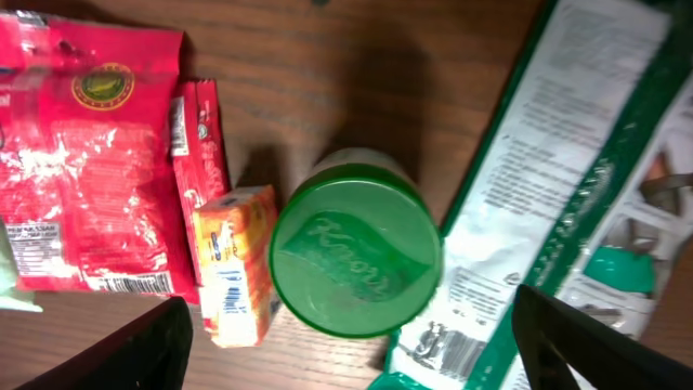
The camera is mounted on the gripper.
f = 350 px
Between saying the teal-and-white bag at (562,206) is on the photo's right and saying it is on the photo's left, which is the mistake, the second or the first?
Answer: the second
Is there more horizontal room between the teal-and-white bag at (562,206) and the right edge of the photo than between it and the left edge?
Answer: no
